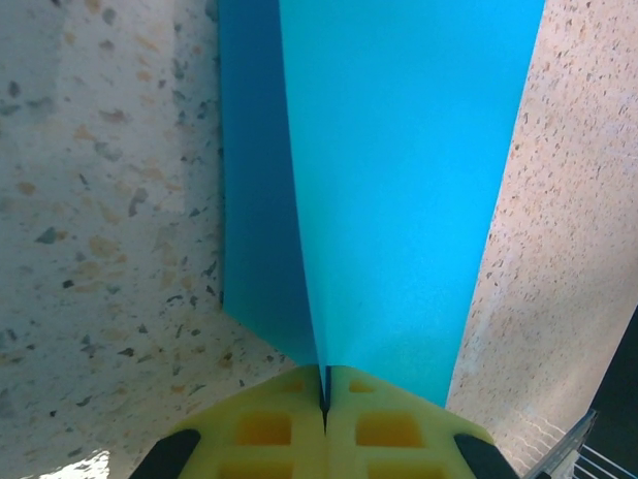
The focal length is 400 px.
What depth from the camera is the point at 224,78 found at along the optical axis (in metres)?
0.068

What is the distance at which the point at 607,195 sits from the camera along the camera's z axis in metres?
0.252

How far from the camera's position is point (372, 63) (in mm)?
88

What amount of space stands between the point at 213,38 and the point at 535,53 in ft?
0.387

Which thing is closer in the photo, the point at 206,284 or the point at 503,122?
the point at 206,284

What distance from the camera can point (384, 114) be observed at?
0.096 meters

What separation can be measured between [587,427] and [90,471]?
2.451 feet

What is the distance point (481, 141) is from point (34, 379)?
0.429ft

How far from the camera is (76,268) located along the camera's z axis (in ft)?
0.213

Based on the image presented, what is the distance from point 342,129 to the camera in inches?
3.48

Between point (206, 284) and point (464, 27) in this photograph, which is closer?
point (206, 284)

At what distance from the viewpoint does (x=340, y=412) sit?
0.067 metres

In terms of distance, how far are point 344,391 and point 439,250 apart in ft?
0.238

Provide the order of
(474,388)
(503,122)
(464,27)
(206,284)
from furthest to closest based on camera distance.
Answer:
(474,388) → (503,122) → (464,27) → (206,284)

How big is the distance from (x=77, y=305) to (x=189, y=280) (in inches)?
0.76

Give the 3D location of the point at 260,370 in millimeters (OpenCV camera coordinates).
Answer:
(-15, 33, 101)

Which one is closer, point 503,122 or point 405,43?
point 405,43

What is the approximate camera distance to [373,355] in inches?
4.89

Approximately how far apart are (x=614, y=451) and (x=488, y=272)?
0.645m

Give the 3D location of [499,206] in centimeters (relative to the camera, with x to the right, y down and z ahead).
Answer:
(7.1, -1.3, 15.7)

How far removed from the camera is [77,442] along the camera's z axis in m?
0.075

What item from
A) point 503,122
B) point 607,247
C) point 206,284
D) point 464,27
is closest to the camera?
point 206,284

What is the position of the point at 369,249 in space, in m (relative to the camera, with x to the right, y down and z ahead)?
(0.013, 0.003, 0.107)
